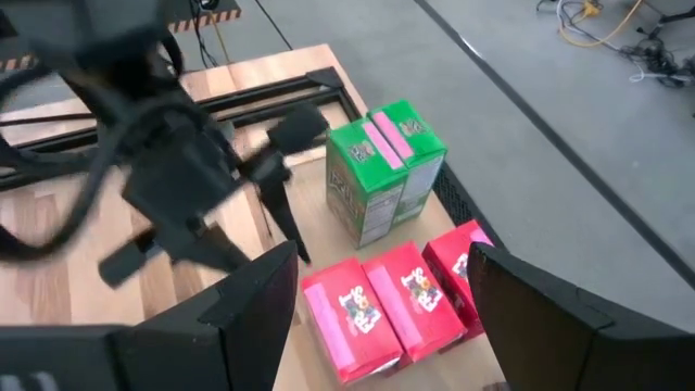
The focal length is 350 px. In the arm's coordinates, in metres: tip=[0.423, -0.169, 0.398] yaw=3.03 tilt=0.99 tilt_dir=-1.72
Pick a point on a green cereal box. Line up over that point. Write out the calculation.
Green cereal box: at (416, 142)
Where the gripper would land: (359, 352)
Offset right in the picture: about 0.050 m
Offset up in the picture: about 0.168 m
Picture right, in the arm's axes = (cos(yaw), sin(yaw)) = (cos(3.03), sin(3.03)) = (-0.994, 0.111)
Picture up, in the arm's axes = (-sin(yaw), cos(yaw)) = (-0.111, -0.994)
Move = offset right * picture right + offset up * picture up = 0.050 * (-0.994, 0.111) + 0.168 * (-0.111, -0.994) = (-0.068, -0.161) m
Goal = tip + move = (0.423, -0.169) + (-0.068, -0.161) = (0.355, -0.330) m
Length of the move = sqrt((-0.068)^2 + (-0.161)^2) = 0.175 m
Already lined up (within 0.02 m)? 0.175 >= 0.02, so no
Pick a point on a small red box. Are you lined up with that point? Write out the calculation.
Small red box: at (445, 253)
Where the gripper would land: (359, 352)
Offset right in the picture: about 0.062 m
Offset up in the picture: about 0.066 m
Picture right, in the arm's axes = (cos(yaw), sin(yaw)) = (cos(3.03), sin(3.03)) = (-0.994, 0.111)
Picture up, in the arm's axes = (-sin(yaw), cos(yaw)) = (-0.111, -0.994)
Move = offset right * picture right + offset up * picture up = 0.062 * (-0.994, 0.111) + 0.066 * (-0.111, -0.994) = (-0.069, -0.059) m
Goal = tip + move = (0.423, -0.169) + (-0.069, -0.059) = (0.354, -0.228) m
Length of the move = sqrt((-0.069)^2 + (-0.059)^2) = 0.091 m
Lined up (within 0.02 m)? 0.091 >= 0.02, so no
